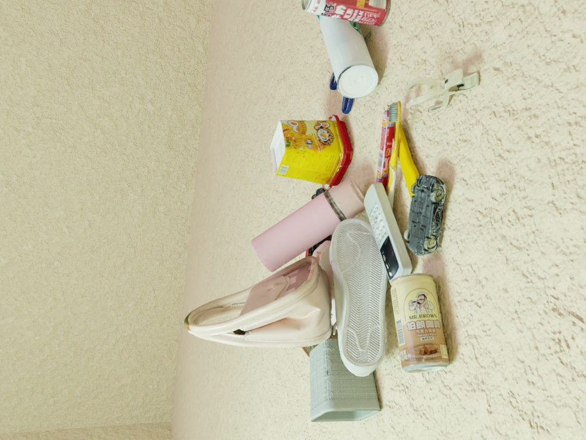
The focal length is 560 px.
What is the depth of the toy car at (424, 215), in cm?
72.0
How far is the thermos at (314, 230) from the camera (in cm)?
93.3
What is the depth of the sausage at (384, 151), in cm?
83.3
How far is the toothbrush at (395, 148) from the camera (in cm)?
80.9
